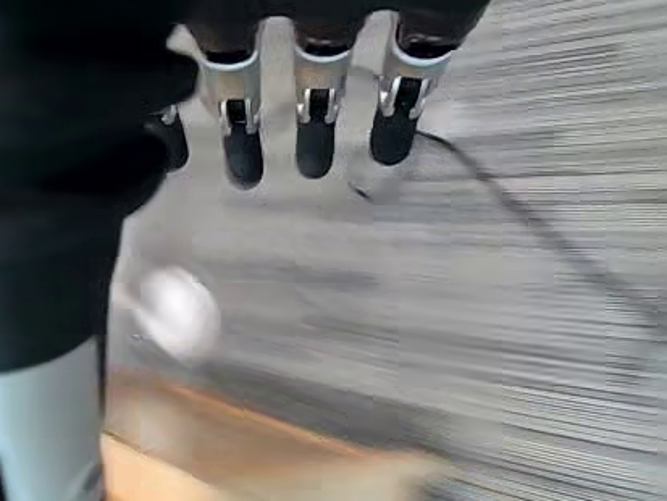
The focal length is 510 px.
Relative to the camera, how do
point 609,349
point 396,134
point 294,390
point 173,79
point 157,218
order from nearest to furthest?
point 173,79 < point 396,134 < point 609,349 < point 294,390 < point 157,218

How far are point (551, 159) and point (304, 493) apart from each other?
17.20 inches

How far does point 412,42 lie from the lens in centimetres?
14.0

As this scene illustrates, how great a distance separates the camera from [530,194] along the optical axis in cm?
57.3

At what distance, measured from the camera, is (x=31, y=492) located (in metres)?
0.055

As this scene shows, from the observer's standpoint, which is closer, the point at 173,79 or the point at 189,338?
the point at 173,79

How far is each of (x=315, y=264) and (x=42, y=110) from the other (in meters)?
0.654

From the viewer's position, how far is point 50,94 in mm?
44

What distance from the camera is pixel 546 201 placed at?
0.563 m

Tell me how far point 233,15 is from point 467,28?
6.8cm

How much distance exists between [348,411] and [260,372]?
14.9cm

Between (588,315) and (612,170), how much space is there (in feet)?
0.474

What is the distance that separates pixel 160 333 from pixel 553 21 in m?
0.693

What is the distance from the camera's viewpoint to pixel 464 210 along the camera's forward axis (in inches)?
23.85

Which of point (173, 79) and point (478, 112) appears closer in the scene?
point (173, 79)

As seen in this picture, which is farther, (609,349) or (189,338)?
(189,338)

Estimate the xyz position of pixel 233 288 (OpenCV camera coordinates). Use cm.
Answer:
(-15.4, 5.8, 76.8)

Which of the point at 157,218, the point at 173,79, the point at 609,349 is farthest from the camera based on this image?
the point at 157,218

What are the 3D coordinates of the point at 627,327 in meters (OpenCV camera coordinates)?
(0.264, 0.071, 0.498)

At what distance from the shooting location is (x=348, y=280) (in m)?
0.662

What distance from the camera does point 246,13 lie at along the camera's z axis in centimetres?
8.9

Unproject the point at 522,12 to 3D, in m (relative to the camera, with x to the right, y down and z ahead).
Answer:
(0.212, -0.270, 0.633)

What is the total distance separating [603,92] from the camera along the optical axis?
56.4cm
